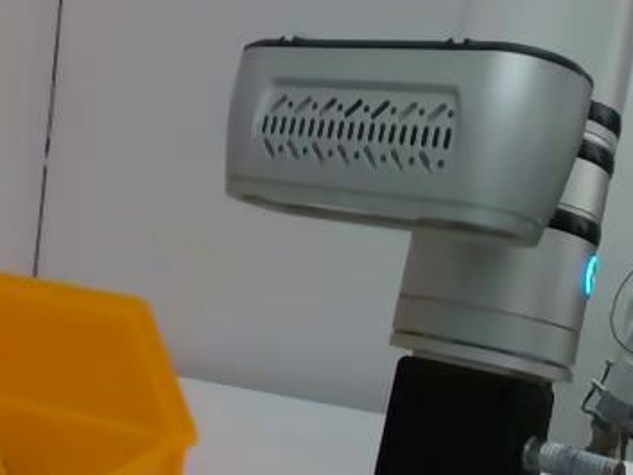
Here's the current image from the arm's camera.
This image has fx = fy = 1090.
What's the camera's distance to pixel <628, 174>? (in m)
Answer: About 2.228 m.
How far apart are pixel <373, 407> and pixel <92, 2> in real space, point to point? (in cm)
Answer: About 37.3 cm, straight-line.
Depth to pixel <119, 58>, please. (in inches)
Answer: Close to 33.0 in.
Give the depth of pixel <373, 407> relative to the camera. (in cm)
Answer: I'd say 82.2 cm.
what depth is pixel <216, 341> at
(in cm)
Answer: Looks like 84.4 cm.
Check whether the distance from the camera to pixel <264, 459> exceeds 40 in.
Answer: no
